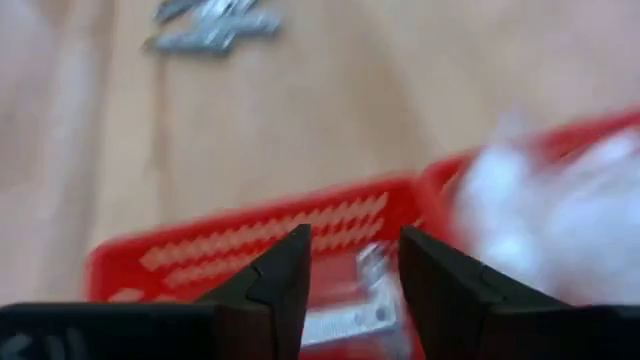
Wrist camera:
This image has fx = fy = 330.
How far is the tube at <372, 291> from me, looking through this camera? Write numbers in words.
=> eighteen centimetres
How far is point <170, 196> from me, looking through this camera? Write numbers in words.
=> twenty-one centimetres
How far is point <284, 214> from me, looking through this camera? Write numbers in words.
=> fifteen centimetres
How far is point <39, 171> from me, looking through this camera? Write numbers in words.
=> twenty-two centimetres
How far is point <556, 104> from me, looking through this camera? Write numbers in words.
=> twenty-four centimetres
How far is point <48, 141> from me, looking through this camera? Write numbers in words.
=> twenty-four centimetres
What distance is point <309, 312> from the camera at? Write numbers in words.
=> seventeen centimetres
